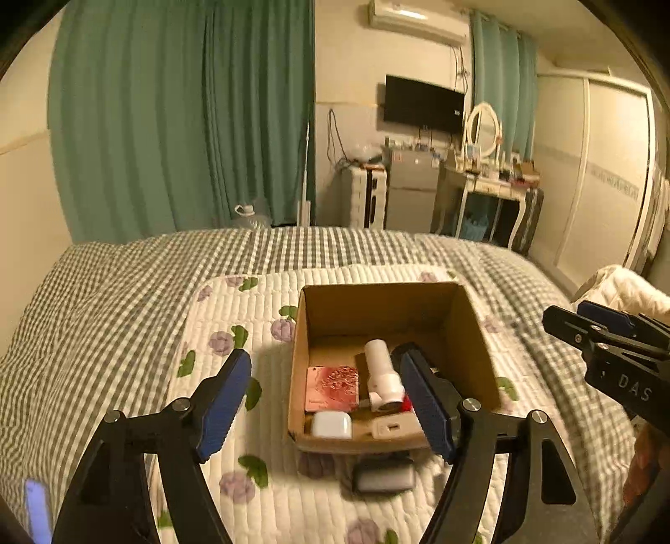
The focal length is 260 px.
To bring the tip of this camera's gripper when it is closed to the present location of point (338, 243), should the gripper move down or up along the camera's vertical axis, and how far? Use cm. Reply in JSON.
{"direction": "up", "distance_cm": 13.4}

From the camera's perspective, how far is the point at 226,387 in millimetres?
87

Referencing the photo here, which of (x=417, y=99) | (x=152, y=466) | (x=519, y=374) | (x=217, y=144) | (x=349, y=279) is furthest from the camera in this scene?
(x=217, y=144)

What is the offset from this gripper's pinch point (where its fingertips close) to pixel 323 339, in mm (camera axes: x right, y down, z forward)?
(-3, 45, 256)

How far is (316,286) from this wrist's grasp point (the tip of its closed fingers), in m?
0.195

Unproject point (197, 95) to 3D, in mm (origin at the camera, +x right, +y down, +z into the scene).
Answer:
(-1021, -1528, 1445)

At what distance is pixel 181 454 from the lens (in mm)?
53

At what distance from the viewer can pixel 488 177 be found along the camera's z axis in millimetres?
1699

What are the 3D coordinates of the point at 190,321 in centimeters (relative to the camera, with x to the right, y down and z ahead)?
(-22.4, 5.8, 38.6)

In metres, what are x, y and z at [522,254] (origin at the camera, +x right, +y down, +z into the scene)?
(1.990, -0.325, 2.033)

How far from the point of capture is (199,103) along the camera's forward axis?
5.025ft

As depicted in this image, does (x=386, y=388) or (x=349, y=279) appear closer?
(x=386, y=388)

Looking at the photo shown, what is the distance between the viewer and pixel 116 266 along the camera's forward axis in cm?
50.6

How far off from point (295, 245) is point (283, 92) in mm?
1894

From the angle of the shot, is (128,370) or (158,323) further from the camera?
(158,323)

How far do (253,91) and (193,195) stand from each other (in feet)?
3.299

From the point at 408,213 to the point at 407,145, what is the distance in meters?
0.552

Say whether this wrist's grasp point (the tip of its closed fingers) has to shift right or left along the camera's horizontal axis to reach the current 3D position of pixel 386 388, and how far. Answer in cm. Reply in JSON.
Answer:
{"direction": "right", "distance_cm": 7.5}

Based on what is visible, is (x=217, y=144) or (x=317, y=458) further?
(x=217, y=144)

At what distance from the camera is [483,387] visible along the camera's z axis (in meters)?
0.238

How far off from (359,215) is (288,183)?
0.739 meters

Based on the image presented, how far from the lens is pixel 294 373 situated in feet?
0.795

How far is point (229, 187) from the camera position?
2.072m

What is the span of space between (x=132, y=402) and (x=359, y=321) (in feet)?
1.098

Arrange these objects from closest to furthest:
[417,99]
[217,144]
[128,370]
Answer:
[128,370] → [417,99] → [217,144]

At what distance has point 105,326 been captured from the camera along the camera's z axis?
11.84 inches

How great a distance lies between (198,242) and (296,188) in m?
1.731
